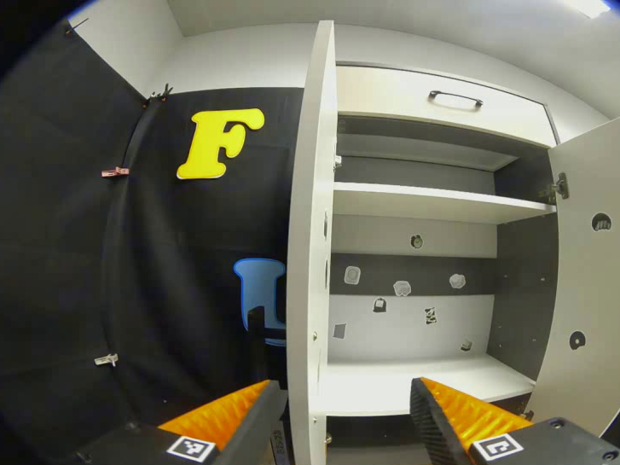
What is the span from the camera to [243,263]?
2.720 feet

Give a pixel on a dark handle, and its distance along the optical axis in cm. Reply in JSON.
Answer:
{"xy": [454, 99], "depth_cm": 44.2}

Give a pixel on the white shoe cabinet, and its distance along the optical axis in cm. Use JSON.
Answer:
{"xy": [439, 202], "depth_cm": 48.3}

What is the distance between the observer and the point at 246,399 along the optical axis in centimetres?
11.4

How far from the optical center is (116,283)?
751 millimetres

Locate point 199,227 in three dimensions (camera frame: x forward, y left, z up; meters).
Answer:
(0.839, 0.362, 0.025)

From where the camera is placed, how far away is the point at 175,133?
2.867 feet

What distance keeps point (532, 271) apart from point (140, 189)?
3.995 feet

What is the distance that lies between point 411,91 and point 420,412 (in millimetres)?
569

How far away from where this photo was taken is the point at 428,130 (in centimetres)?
48.6

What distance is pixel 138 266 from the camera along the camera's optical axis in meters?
0.80

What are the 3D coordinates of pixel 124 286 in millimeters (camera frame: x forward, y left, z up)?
(772, 652, -188)

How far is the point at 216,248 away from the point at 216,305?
0.20m

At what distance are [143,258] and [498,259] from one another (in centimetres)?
112.7

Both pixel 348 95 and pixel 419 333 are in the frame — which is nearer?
pixel 348 95

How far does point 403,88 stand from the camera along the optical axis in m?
0.45

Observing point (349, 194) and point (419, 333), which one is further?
point (419, 333)

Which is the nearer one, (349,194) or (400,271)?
(349,194)

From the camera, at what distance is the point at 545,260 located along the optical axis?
0.44 m
